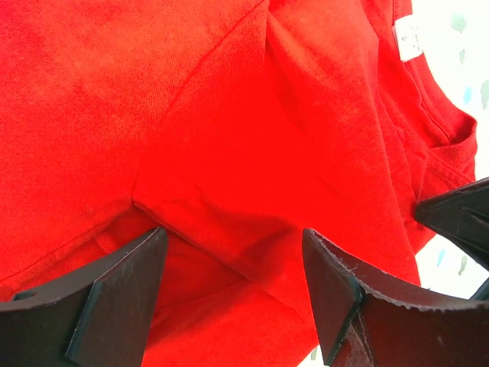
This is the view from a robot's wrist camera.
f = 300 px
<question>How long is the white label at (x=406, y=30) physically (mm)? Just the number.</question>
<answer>26</answer>
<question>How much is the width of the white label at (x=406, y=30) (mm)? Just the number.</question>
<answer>14</answer>
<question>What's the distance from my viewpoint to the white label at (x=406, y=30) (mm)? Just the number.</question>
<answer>189</answer>
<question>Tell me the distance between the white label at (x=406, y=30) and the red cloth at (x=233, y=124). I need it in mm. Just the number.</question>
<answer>137</answer>
